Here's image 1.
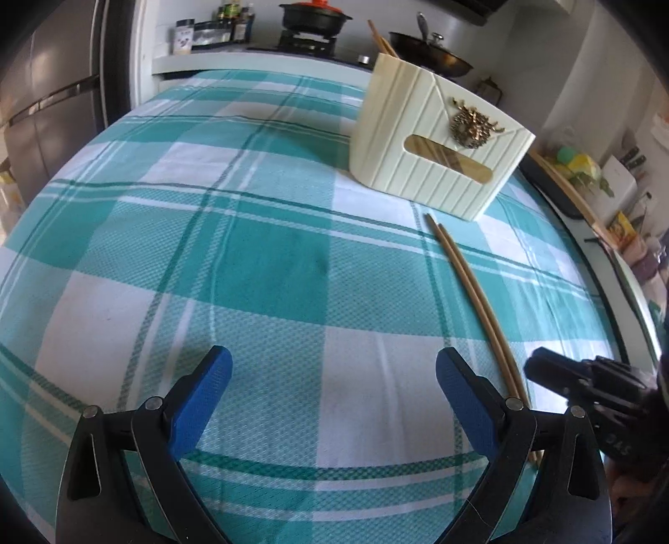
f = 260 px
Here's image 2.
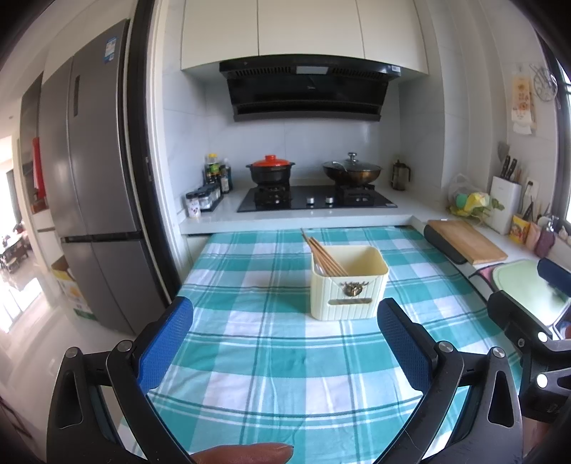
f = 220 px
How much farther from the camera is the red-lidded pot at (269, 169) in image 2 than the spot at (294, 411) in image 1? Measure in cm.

92.7 cm

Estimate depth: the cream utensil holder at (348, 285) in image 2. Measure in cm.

41.9 cm

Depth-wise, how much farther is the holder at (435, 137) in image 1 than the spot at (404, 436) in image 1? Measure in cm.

7.3 cm

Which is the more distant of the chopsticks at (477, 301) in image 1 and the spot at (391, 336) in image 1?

The chopsticks at (477, 301) in image 1

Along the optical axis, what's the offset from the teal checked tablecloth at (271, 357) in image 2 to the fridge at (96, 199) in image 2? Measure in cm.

37.9 cm

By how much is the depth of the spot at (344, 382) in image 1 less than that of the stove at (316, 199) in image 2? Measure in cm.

96.2 cm

